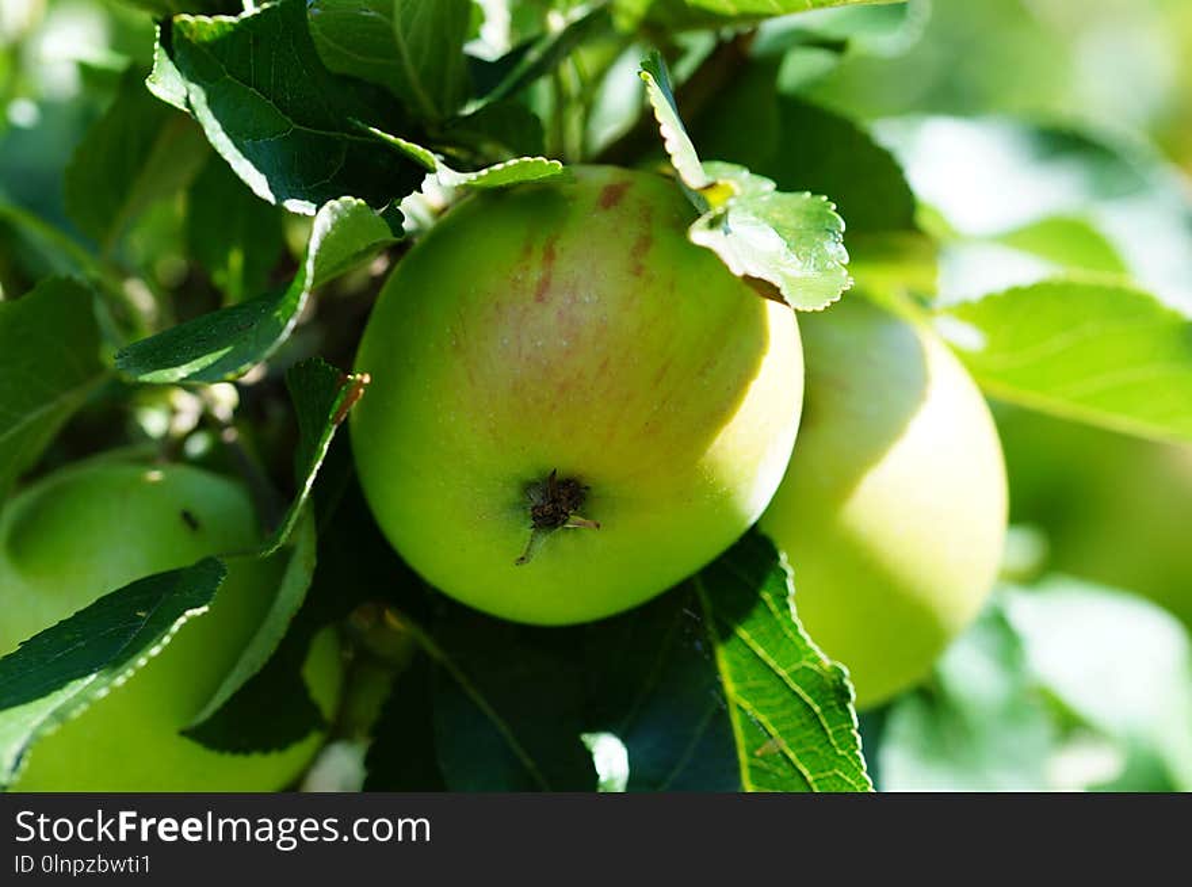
<question>Grasp planning: width of the green apple at pixel (x=572, y=400)?
a. 0.15 metres b. 0.10 metres c. 0.07 metres</question>
<answer>c</answer>
